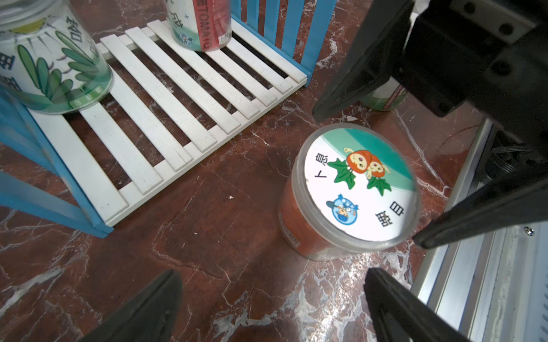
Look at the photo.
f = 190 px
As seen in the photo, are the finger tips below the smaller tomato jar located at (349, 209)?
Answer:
Yes.
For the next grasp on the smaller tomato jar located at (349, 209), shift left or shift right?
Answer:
Right for the smaller tomato jar located at (349, 209).
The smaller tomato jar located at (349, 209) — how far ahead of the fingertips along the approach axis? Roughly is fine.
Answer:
3 cm more.
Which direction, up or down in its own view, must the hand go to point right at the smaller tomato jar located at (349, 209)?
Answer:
Go up.
